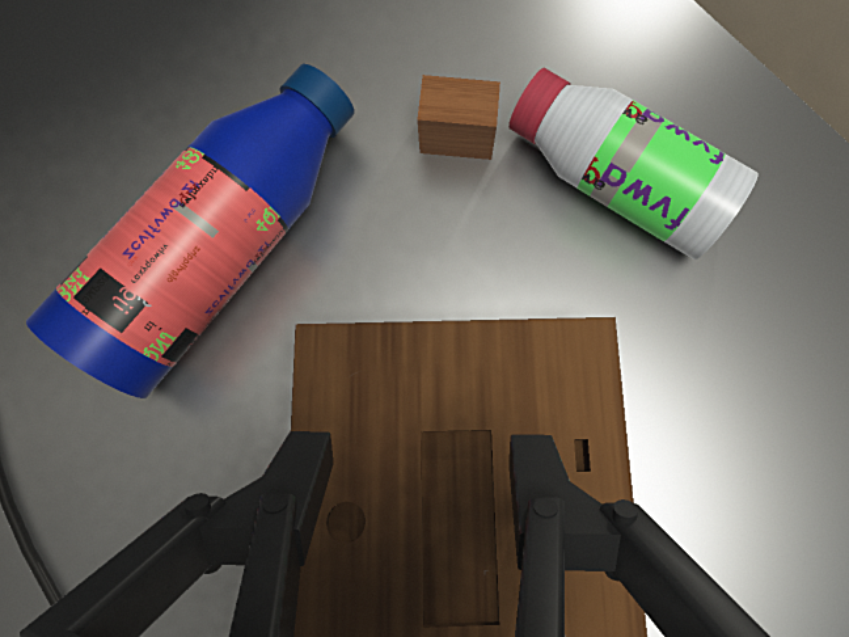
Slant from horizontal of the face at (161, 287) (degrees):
34
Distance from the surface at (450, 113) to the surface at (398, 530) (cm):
17
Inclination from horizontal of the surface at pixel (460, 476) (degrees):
0
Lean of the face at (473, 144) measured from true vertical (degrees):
0
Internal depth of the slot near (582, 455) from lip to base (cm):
1
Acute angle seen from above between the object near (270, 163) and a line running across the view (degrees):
54
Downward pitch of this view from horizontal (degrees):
77
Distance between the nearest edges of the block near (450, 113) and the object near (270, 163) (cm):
3
